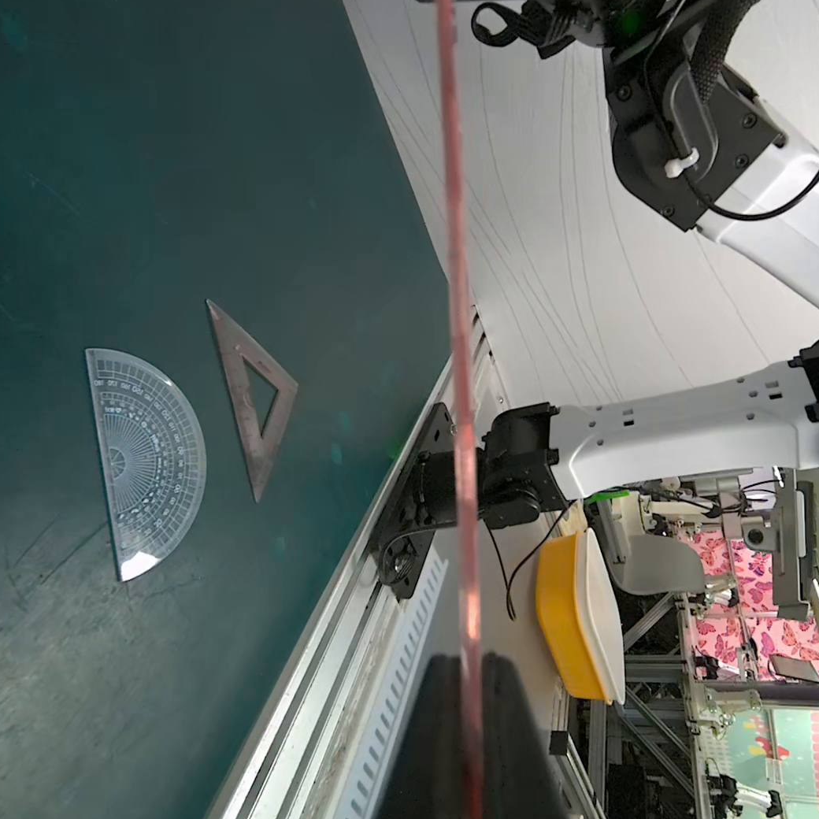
Query: How distant is the semicircular protractor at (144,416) from the gripper fingertips? Use a full sentence.
Result: The distance from the fingertips to the semicircular protractor is 9.8 inches.
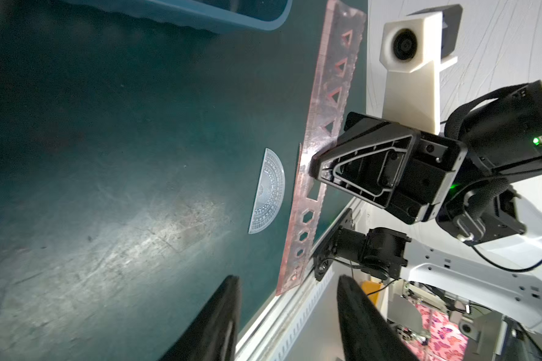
Query: How distant is the ruler at (345,18) from the gripper fingertips? Use a full sentence.
Result: The distance from the fingertips to the ruler at (345,18) is 5.6 inches.
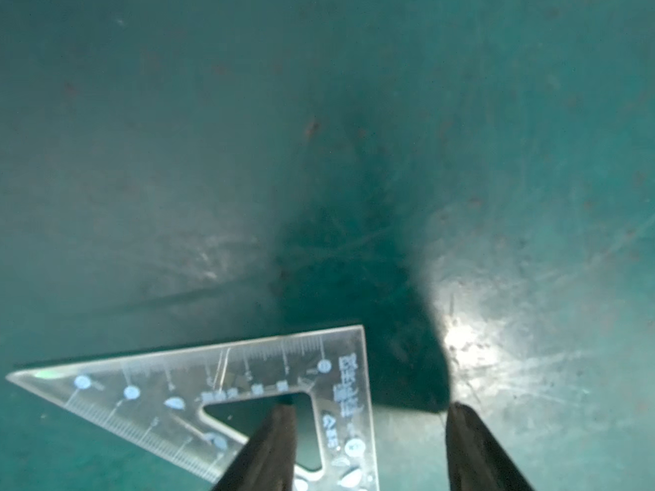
Query: How distant is the ruler from the gripper fingertips? Use a full sentence.
Result: The distance from the fingertips to the ruler is 2.5 inches.
